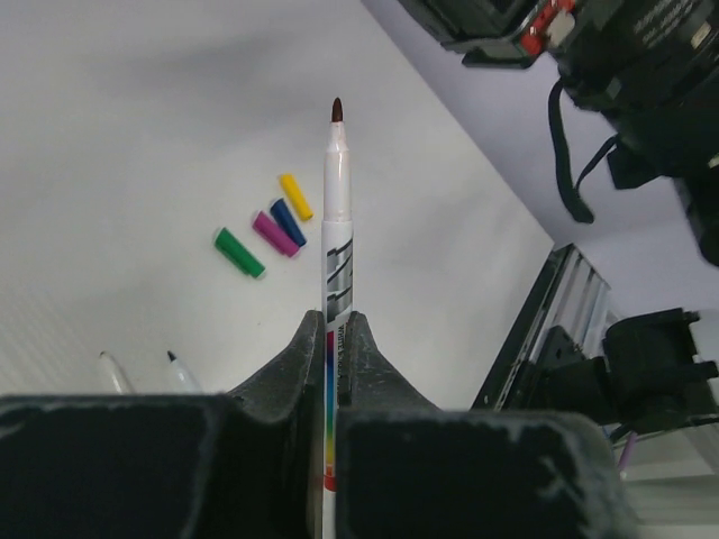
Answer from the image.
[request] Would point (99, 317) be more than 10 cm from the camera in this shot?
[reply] Yes.
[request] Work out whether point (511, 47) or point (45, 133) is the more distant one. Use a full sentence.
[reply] Of the pair point (511, 47) and point (45, 133), the one farther out is point (45, 133).
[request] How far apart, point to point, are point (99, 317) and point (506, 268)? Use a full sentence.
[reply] Between point (99, 317) and point (506, 268), the distance is 42.9 cm.
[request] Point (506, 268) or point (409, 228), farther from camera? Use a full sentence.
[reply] When point (506, 268) and point (409, 228) are compared by camera distance, the farther is point (506, 268).
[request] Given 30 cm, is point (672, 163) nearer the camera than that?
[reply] Yes.
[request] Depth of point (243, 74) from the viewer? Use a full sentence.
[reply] Along the camera's viewing axis, point (243, 74) is 40.5 cm out.
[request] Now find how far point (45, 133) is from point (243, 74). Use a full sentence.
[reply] Measured point to point, point (243, 74) and point (45, 133) are 18.5 cm apart.
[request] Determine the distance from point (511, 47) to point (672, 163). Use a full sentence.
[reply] The straight-line distance between point (511, 47) and point (672, 163) is 11.3 cm.
